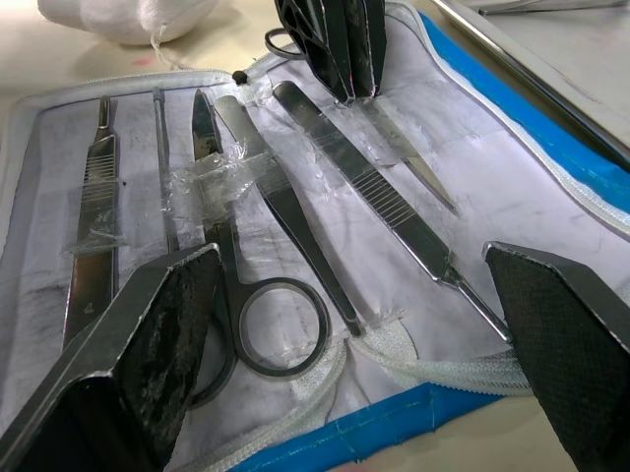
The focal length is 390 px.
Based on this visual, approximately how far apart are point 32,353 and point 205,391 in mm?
41

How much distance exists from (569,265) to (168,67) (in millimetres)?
178

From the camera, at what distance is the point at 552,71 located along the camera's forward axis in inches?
5.62

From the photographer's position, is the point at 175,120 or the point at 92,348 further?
the point at 175,120

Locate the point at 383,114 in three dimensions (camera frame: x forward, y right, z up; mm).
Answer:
(140, 24, 43)

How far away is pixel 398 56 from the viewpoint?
0.161 metres

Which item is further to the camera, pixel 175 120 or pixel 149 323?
pixel 175 120

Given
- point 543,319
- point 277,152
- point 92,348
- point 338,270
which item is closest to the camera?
point 92,348

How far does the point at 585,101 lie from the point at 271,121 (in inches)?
4.24

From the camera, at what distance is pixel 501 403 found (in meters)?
0.079

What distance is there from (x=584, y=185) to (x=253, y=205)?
0.311 ft

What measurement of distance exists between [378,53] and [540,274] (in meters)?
0.101

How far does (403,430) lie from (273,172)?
80 mm

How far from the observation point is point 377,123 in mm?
137

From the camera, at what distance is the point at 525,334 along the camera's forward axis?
84 millimetres

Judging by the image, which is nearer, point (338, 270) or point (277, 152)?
point (338, 270)

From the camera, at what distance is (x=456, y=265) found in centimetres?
10.0

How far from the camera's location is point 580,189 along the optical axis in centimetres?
10.8

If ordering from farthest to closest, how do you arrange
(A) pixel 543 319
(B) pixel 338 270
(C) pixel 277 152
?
(C) pixel 277 152 > (B) pixel 338 270 > (A) pixel 543 319

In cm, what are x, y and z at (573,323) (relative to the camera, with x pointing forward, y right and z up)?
(7.1, 4.7, -1.7)

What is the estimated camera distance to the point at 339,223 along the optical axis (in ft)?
0.366

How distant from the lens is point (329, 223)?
11.2 cm

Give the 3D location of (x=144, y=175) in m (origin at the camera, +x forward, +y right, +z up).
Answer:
(0.126, -0.056, 0.019)
